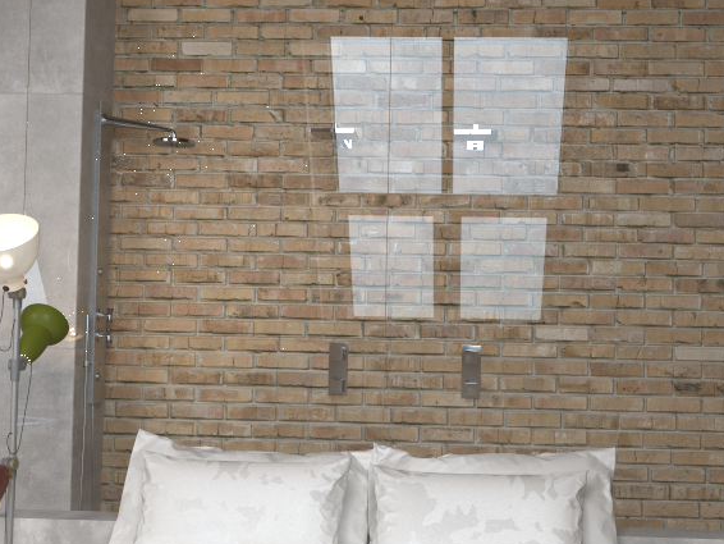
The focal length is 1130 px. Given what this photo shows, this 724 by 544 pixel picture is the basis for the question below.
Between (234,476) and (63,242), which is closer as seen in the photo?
(234,476)

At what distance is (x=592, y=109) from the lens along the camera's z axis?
4260 millimetres

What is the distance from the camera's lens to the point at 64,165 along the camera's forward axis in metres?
4.43

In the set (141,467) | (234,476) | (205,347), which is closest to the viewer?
(234,476)

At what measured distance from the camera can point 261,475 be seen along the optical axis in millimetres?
3762

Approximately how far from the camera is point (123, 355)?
4.37m

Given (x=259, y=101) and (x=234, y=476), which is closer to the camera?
(x=234, y=476)

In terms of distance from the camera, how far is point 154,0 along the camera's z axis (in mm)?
4441

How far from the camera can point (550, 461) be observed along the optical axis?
391 centimetres

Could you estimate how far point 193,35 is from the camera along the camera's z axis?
4420 millimetres

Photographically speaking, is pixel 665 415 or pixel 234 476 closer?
pixel 234 476

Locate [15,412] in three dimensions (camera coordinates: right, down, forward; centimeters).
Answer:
(-122, 50, 403)

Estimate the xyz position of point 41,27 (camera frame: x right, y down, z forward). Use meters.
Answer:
(-1.24, -0.95, 4.48)

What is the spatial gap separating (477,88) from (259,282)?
1.11m

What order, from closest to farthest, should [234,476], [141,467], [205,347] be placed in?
[234,476] → [141,467] → [205,347]

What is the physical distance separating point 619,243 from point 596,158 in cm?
33

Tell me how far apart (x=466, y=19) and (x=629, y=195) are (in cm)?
91

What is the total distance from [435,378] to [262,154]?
3.54 ft

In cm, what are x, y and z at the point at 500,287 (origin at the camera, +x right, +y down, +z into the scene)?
(52, 6, 425)

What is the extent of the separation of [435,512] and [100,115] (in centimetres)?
202

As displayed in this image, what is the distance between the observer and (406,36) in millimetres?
4343

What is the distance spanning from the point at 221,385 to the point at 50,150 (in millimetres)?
1131

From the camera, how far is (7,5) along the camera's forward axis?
5156 mm
